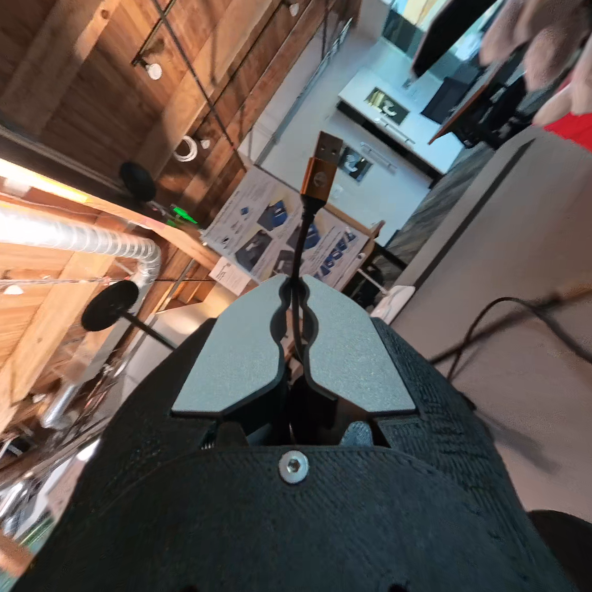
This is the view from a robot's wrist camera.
How far away from the viewer does point <30, 368> sit, in m?
3.16
camera to point <568, 143> distance pls
Report lengths in m.
0.46
What's the 3D distance point <210, 56> to point <210, 14>, in m?
0.35
Estimate the distance between the camera and point <149, 18>. Report lengths in m.
2.23
Would point <96, 363> be farther from the viewpoint than point <210, 56>? Answer yes or no.
yes
Estimate the camera's range to point <457, 96>. Report lengths in m.
2.52
I want to know how far point <210, 14> is from the camera. Report lengths in m.
2.69
